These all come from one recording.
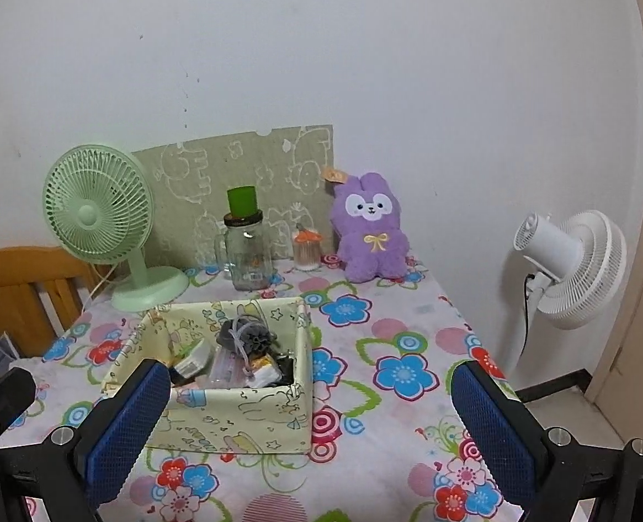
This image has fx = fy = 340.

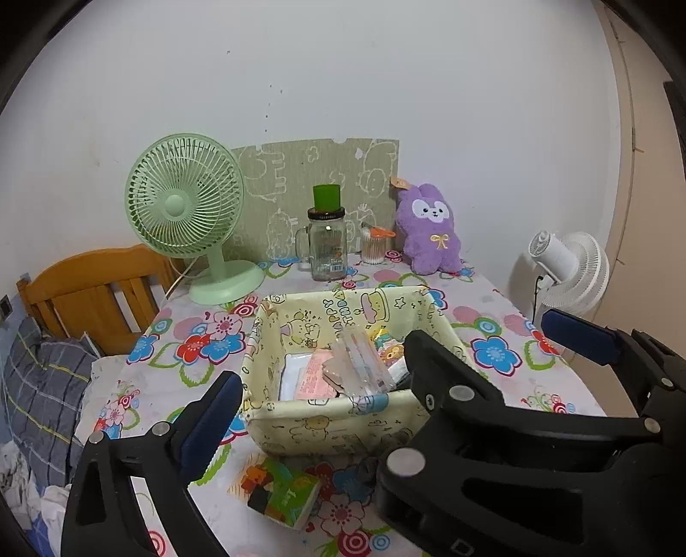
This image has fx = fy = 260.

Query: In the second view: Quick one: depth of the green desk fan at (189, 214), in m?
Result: The depth at the green desk fan at (189, 214) is 0.336m.
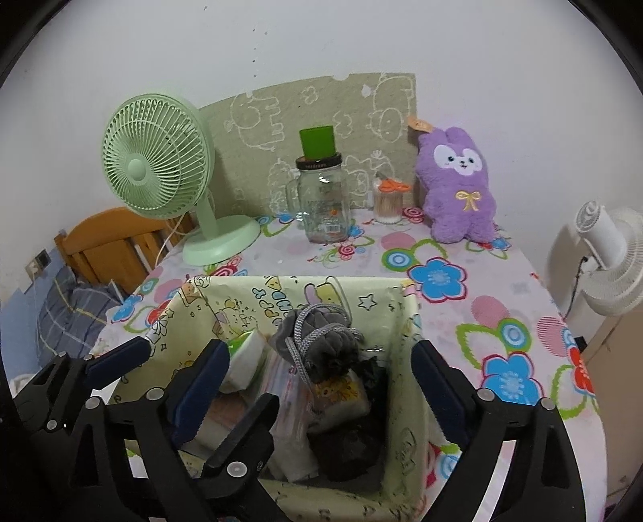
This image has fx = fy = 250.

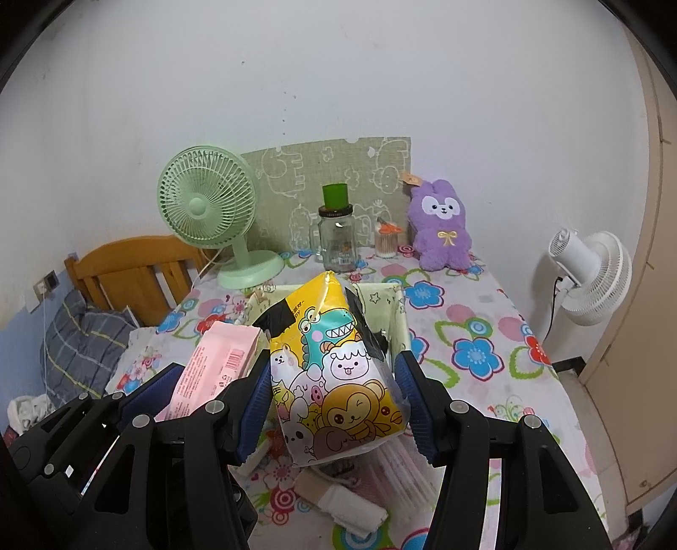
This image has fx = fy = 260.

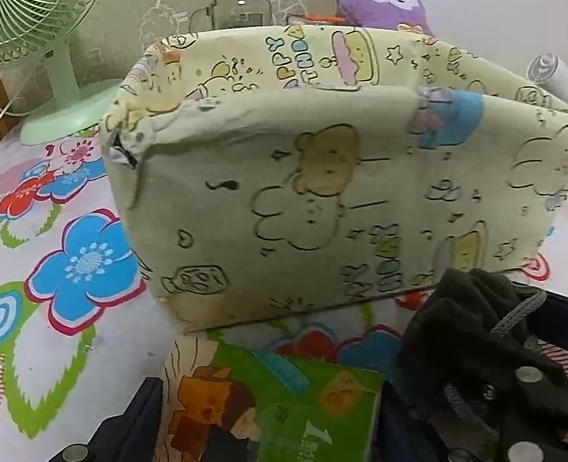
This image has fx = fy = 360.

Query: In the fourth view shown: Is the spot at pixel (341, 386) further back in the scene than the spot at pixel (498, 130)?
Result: No
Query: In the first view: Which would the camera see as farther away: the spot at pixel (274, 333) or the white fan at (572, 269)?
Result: Comparing how far the spot at pixel (274, 333) and the white fan at (572, 269) are from the camera, the farther is the white fan at (572, 269).
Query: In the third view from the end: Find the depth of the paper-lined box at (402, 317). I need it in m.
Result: The distance between the lens and the paper-lined box at (402, 317) is 0.158m.
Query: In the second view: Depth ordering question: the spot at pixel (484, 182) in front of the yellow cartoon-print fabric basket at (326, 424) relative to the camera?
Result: No
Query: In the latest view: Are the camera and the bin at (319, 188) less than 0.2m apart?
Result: Yes
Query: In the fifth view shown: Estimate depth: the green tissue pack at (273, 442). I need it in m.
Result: From the look of it, the green tissue pack at (273, 442) is 0.086m from the camera.
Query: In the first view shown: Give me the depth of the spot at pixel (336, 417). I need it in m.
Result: The camera sees the spot at pixel (336, 417) at a depth of 0.341m.
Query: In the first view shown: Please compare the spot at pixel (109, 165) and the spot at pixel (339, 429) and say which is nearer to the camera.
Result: The nearer to the camera, of the spot at pixel (109, 165) and the spot at pixel (339, 429), is the spot at pixel (339, 429).
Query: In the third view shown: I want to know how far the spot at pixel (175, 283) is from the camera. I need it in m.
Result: Seen from the camera, the spot at pixel (175, 283) lies at a depth of 0.385m.
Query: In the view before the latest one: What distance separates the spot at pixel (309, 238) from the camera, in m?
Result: Relative to the camera, the spot at pixel (309, 238) sits at a depth of 0.686m.
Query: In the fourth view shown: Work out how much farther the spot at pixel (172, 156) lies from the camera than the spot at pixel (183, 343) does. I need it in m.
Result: The depth gap between the spot at pixel (183, 343) and the farther spot at pixel (172, 156) is 0.153m.
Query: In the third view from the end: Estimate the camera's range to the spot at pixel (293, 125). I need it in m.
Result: Along the camera's viewing axis, the spot at pixel (293, 125) is 0.420m out.
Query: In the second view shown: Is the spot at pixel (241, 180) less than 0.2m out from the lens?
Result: No
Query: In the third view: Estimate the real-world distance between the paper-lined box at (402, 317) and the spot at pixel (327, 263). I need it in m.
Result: The distance of the paper-lined box at (402, 317) from the spot at pixel (327, 263) is about 0.216m.
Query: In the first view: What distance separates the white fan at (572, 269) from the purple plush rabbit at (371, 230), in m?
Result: Between the white fan at (572, 269) and the purple plush rabbit at (371, 230), the distance is 0.470m.
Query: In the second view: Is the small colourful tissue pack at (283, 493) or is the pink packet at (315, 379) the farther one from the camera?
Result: Ranking the small colourful tissue pack at (283, 493) and the pink packet at (315, 379) by depth, the farther comes out as the pink packet.
